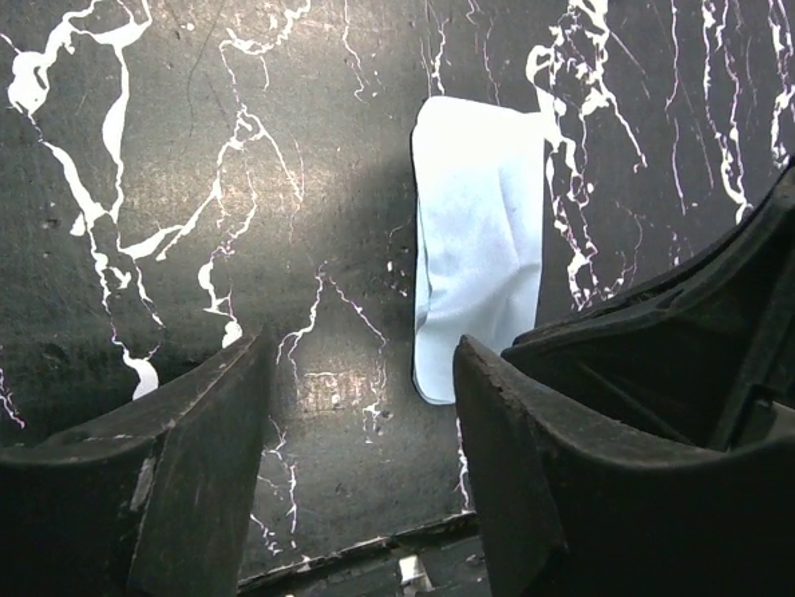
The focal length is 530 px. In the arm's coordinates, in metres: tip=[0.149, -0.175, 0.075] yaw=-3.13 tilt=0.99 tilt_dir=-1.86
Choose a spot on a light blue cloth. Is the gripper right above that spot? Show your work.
Light blue cloth: pixel (477, 151)
Where the gripper would land: (298, 334)
Error right in the image ≈ 0.081 m
Error up in the image ≈ 0.081 m
Image right, in the arm's axes = (cos(yaw), sin(yaw)) = (cos(-3.13), sin(-3.13)) = (-1.000, -0.012)
Image up, in the arm's axes = (-sin(yaw), cos(yaw)) = (0.012, -1.000)
Move = error right · image right + error up · image up = 0.081 · (-1.000, -0.012) + 0.081 · (0.012, -1.000) = (-0.080, -0.082) m
Goal = tip + move = (0.149, -0.175) + (-0.080, -0.082) = (0.069, -0.257) m
Length of the move = √((-0.080)² + (-0.082)²) = 0.115 m
Lined up (within 0.02 m)? 0.115 ≥ 0.02, so no
